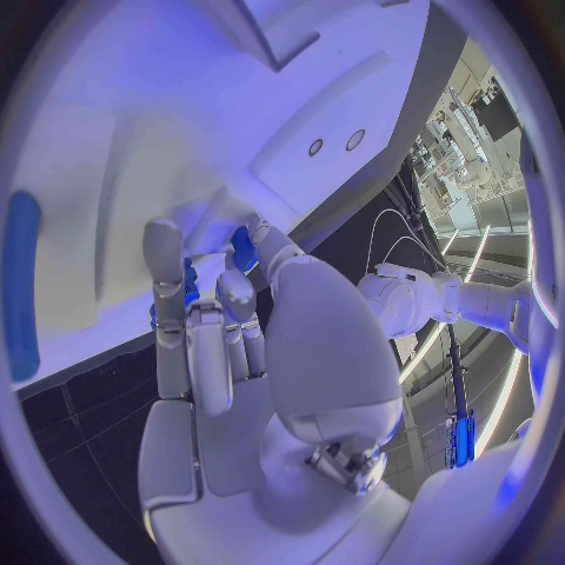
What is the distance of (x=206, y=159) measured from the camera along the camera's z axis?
0.066m

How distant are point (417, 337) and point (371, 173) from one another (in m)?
1.271

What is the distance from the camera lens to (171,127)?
4.2 cm

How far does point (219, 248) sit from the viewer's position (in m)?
0.134

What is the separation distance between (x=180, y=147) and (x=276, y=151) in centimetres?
5.5

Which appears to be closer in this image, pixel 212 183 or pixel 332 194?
pixel 212 183

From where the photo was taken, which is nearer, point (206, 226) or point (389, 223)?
point (206, 226)

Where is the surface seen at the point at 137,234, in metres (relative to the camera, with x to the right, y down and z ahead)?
(-0.079, -0.021, 0.068)

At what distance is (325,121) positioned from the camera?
0.079m

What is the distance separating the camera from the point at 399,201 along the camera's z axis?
52.2 centimetres

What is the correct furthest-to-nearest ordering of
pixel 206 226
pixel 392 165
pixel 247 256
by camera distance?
pixel 392 165 → pixel 247 256 → pixel 206 226

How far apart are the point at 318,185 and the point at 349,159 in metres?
0.042

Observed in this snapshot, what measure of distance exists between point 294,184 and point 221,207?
0.065m

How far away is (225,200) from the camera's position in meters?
0.095

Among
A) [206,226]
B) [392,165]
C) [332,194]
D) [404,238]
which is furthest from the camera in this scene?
[404,238]

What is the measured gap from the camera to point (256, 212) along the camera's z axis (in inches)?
5.07

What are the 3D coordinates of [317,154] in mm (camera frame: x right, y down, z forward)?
(31, -79, 105)

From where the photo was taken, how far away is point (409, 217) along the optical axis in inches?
19.95

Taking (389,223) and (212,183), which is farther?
(389,223)

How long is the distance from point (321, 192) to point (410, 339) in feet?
4.244

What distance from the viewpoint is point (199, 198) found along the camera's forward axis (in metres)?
0.084

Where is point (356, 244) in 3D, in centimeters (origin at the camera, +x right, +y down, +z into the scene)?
(33.1, -12.8, 61.3)

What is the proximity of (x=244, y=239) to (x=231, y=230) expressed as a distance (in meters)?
0.013
